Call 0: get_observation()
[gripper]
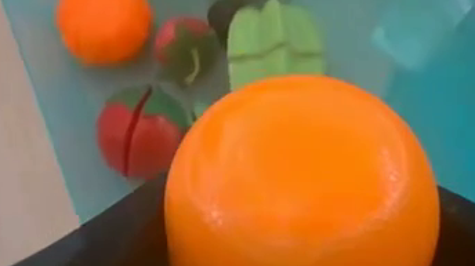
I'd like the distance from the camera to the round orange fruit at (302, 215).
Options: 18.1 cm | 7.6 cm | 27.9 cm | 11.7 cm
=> 7.6 cm
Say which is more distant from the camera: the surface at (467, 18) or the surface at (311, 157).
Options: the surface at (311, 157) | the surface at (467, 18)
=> the surface at (467, 18)
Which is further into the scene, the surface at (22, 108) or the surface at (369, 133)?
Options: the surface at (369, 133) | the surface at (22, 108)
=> the surface at (22, 108)
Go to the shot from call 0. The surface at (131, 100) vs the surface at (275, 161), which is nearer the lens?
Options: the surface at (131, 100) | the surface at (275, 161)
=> the surface at (275, 161)
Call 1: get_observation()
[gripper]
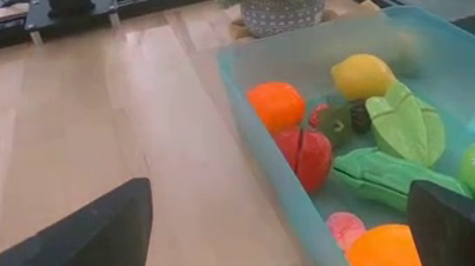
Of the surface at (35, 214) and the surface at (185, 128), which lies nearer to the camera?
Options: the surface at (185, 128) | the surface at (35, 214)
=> the surface at (35, 214)
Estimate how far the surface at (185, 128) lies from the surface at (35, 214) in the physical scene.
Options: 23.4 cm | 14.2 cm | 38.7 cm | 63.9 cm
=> 14.2 cm
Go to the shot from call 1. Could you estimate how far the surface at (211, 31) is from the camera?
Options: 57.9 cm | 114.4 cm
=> 57.9 cm
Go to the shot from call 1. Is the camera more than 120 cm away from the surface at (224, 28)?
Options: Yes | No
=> No
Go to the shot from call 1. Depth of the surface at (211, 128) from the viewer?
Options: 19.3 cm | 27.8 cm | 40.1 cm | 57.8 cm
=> 40.1 cm
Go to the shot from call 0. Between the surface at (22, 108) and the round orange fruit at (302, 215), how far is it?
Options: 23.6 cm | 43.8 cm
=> 23.6 cm
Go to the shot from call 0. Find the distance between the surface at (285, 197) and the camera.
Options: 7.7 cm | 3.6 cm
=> 7.7 cm
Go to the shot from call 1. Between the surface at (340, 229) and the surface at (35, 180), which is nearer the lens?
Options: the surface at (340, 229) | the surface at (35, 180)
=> the surface at (340, 229)
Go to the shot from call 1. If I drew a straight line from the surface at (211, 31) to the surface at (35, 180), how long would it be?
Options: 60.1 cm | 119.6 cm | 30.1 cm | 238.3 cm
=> 30.1 cm
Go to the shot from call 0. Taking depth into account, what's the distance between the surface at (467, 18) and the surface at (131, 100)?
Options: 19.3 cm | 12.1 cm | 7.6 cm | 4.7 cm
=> 19.3 cm
